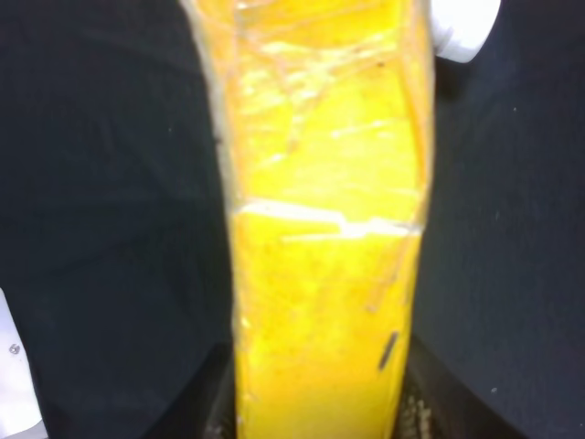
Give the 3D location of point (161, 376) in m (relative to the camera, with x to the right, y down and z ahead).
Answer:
(-0.083, 0.097, 0.349)

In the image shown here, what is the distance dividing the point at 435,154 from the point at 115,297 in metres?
0.21

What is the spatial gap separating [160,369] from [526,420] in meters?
0.23

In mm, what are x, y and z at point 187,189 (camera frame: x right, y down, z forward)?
(-63, -18, 331)

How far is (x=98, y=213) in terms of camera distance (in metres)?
0.33

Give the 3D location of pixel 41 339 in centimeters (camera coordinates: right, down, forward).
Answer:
(-15.4, 7.3, 34.3)

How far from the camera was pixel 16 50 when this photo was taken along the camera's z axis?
1.038 feet

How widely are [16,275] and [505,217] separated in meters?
0.29

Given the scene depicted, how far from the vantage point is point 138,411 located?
35.2cm

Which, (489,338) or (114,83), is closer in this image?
(114,83)

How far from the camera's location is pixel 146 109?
1.062 ft

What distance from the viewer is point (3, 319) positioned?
1.111 ft

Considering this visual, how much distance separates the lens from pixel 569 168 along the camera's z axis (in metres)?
0.34

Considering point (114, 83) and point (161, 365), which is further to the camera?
point (161, 365)

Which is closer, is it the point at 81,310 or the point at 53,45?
the point at 53,45

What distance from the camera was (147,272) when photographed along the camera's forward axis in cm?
33.8

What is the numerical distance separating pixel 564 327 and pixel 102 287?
0.938 feet

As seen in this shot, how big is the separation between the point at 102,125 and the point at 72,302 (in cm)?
10.8

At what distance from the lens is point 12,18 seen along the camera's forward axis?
31.4 centimetres

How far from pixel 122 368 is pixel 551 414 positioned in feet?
0.90

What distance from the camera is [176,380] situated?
34.9 centimetres
